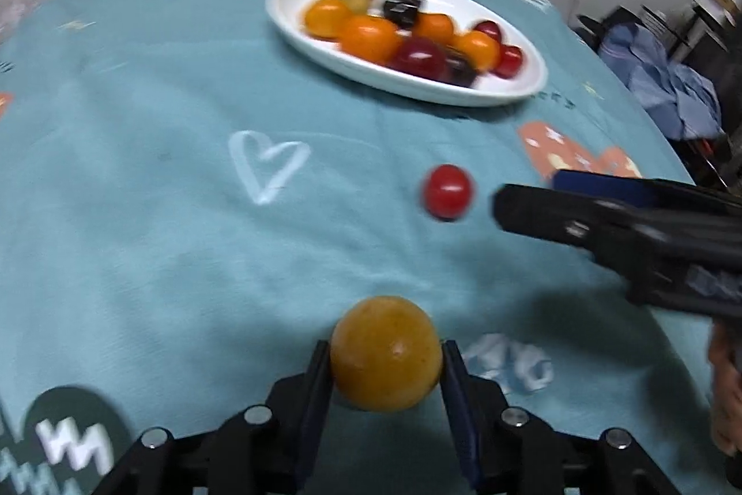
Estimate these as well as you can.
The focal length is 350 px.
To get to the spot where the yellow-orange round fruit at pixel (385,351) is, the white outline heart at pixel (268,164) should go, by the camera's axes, 63 millimetres to the right, 78 millimetres down and 80 millimetres back.
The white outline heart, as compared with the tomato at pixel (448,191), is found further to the left in the image.
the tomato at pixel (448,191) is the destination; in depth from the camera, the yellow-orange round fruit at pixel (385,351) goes farther
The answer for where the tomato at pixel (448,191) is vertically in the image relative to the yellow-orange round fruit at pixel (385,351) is up.
